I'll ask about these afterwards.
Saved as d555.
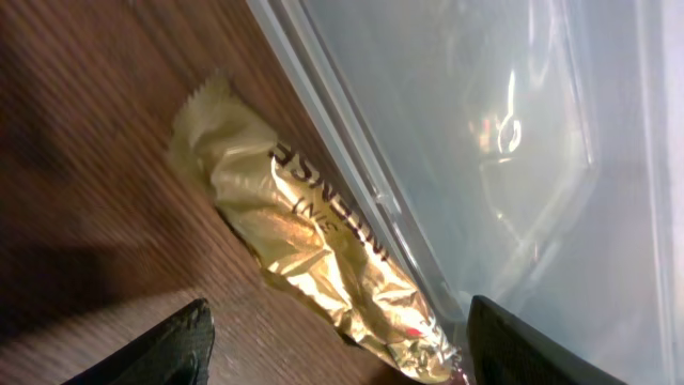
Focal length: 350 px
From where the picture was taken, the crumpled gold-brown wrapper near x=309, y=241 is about 111 mm away.
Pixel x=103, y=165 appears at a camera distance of 89 mm.
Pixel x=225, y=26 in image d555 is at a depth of 103 mm.
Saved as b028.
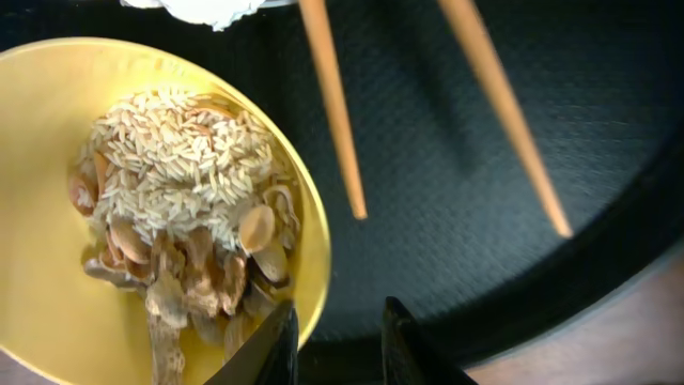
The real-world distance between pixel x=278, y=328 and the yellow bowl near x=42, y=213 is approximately 122 mm.
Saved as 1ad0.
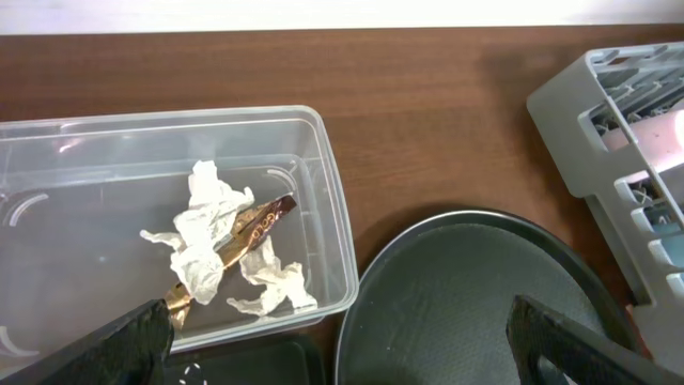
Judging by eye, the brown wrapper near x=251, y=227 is 347 mm from the camera.
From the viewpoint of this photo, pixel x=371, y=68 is 496 mm away.
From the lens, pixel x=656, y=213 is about 409 mm away.
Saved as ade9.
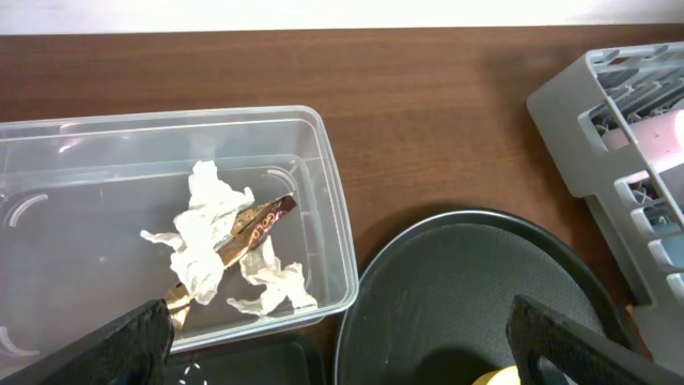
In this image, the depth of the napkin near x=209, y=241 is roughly 325 mm.
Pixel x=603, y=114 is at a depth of 439 mm.
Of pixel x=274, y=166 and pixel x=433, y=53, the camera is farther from pixel x=433, y=53.
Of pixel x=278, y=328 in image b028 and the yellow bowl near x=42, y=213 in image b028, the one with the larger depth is the yellow bowl near x=42, y=213 in image b028.
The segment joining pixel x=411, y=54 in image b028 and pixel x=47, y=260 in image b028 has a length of 164 mm.
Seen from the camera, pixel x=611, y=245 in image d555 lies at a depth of 321 mm.
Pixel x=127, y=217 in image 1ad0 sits 355 mm from the camera.
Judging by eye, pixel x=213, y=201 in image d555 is 104 mm from the camera.
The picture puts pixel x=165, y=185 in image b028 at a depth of 134 mm.
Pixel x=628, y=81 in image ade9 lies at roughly 525 mm from the camera.
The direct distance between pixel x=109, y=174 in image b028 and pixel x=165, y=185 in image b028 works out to 24 mm.
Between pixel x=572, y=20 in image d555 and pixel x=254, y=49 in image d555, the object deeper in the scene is pixel x=572, y=20 in image d555.
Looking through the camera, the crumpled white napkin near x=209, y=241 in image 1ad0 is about 324 mm away.
